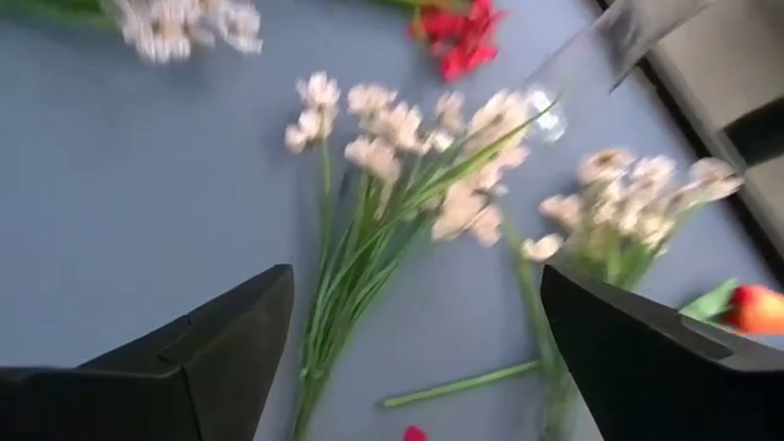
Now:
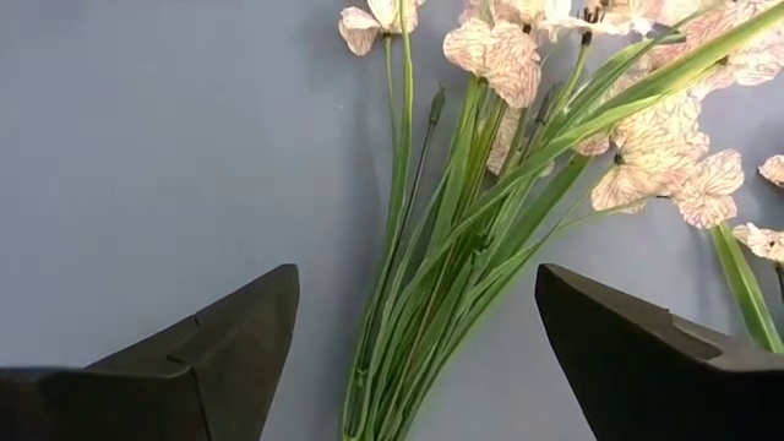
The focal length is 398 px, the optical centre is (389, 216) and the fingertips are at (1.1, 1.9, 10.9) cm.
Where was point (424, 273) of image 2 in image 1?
[340, 279]
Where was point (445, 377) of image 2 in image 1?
[355, 337]
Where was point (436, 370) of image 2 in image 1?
[346, 334]
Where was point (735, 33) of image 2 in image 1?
[501, 139]
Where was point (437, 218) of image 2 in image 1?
[347, 246]
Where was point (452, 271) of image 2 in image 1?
[355, 277]
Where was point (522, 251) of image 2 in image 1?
[392, 263]
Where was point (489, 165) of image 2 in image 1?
[375, 215]
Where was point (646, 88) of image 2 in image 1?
[453, 173]
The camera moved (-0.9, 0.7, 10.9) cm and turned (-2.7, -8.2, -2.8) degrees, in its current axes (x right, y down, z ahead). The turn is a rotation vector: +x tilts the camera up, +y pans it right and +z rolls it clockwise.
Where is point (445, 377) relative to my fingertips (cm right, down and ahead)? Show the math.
Same point in image 1: (355, 337)
Lens distortion: small
With the camera's turn undone = (355, 337) rotated by (2.7, 8.2, 2.8) degrees = (407, 316)
Disparity in y = 316 - 377 = -61 px
Pixels from centre = 316 - 216 = 100 px
Depth = (focal length * move down - pixels from centre * move ahead) / disparity = (398 * 0.7 - 100 * 10.9) / (-61) = (278.6 - 1090) / (-61) = -811.4 / (-61) = 13.3 cm
Right of the camera = (x - centre x) * depth / focal length = (445 - 389) * 13.3 / 398 = 1.9 cm
Down from the camera = (y - centre y) * depth / focal length = (377 - 216) * 13.3 / 398 = 5.4 cm
From the fingertips = (right, down, depth) - fingertips = (1.9, 5.4, 13.3) - (1.1, 1.9, 10.9) = (0.8, 3.5, 2.4) cm
Between the fingers? no
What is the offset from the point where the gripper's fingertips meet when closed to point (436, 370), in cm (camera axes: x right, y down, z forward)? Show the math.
Same point in image 1: (346, 334)
Lens distortion: small
With the camera's turn undone = (346, 334) rotated by (2.7, 8.2, 2.8) degrees = (398, 312)
Disparity in y = 312 - 370 = -58 px
Pixels from centre = 312 - 216 = 96 px
Depth = (focal length * move down - pixels from centre * move ahead) / disparity = (398 * 0.7 - 96 * 10.9) / (-58) = (278.6 - 1046.4) / (-58) = -767.8 / (-58) = 13.2 cm
Right of the camera = (x - centre x) * depth / focal length = (436 - 389) * 13.2 / 398 = 1.6 cm
Down from the camera = (y - centre y) * depth / focal length = (370 - 216) * 13.2 / 398 = 5.1 cm
From the fingertips = (right, down, depth) - fingertips = (1.6, 5.1, 13.2) - (1.1, 1.9, 10.9) = (0.5, 3.2, 2.3) cm
Between the fingers? no
